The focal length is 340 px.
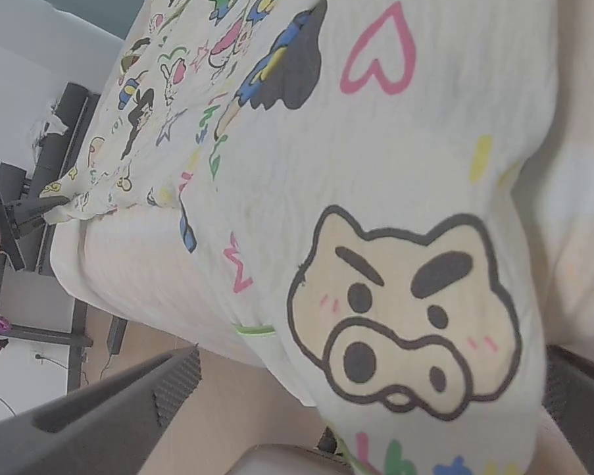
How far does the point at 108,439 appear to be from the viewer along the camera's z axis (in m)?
0.061

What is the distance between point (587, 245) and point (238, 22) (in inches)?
7.65

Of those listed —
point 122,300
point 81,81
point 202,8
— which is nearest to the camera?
point 202,8

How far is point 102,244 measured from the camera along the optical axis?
0.312m

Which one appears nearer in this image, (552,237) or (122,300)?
(552,237)

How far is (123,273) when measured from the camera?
0.865ft

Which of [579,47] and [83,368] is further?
[83,368]

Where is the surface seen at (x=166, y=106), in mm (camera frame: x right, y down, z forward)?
(-97, -91, 232)

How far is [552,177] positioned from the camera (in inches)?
2.18

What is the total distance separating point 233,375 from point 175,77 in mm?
796

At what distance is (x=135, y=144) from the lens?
277 mm

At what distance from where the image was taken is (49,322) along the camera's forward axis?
193.4cm

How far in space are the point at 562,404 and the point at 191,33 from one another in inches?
12.06

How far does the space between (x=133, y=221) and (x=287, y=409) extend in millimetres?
613

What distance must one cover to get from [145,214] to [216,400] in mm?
827

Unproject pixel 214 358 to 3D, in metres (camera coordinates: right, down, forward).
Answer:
(-0.235, 0.343, 0.956)

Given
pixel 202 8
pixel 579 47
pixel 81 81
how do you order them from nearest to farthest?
pixel 579 47, pixel 202 8, pixel 81 81

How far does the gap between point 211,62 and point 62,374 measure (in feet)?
8.389

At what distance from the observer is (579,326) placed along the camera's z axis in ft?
0.188

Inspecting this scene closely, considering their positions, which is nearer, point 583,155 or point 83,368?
point 583,155

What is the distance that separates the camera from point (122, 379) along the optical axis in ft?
0.246

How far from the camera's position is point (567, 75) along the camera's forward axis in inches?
1.90

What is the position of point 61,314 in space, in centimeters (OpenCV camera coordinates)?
(-149.6, 52.6, 198.4)
